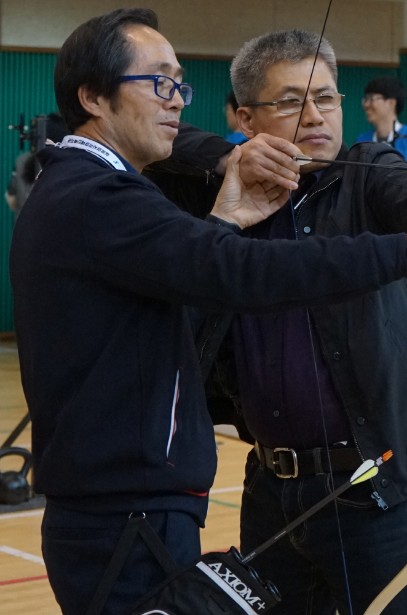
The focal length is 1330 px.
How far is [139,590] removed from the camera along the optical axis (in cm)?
170

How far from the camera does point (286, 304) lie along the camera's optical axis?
62.9 inches

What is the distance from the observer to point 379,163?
198 centimetres

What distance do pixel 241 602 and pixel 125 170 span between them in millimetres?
575

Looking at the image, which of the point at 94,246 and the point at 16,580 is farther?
the point at 16,580

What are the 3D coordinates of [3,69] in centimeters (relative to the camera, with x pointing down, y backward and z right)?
(-166, -935, -140)

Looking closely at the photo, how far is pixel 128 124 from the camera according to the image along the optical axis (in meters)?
1.74

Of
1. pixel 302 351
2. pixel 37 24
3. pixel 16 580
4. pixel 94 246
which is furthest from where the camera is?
pixel 37 24

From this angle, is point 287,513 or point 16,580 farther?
point 16,580

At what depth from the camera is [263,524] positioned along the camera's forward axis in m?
2.05

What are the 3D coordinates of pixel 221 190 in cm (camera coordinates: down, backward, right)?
(-18, -200, 3)

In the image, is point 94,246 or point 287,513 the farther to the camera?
point 287,513

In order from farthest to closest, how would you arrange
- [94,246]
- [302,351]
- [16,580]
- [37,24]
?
[37,24]
[16,580]
[302,351]
[94,246]

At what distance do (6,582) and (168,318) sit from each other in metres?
2.64

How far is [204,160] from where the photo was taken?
7.01 ft

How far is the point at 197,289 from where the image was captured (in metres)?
1.58

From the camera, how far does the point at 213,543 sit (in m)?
4.53

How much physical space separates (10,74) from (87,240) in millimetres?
7995

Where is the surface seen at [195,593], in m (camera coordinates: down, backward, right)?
(0.36, -1.68, -0.01)

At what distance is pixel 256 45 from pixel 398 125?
524 cm

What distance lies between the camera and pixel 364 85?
10633mm

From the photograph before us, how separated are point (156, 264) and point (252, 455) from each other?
0.65 meters

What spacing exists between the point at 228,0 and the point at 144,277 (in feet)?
29.0
